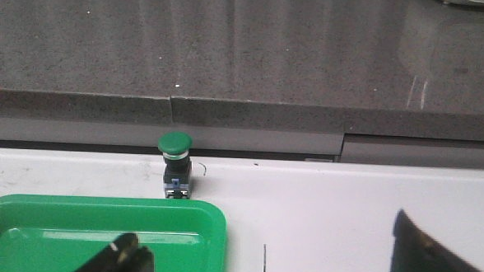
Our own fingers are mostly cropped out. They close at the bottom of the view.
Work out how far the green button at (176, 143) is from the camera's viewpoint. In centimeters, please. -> Close to 45.7 cm.
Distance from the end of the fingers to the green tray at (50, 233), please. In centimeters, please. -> It's 39.7 cm.
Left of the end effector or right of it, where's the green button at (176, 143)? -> Pretty sure it's left.
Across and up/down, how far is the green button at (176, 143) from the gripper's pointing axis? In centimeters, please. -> Go 10.1 cm left and 8.4 cm down.
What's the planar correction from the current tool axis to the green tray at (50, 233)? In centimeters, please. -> Move 23.0 cm left and 16.8 cm down.
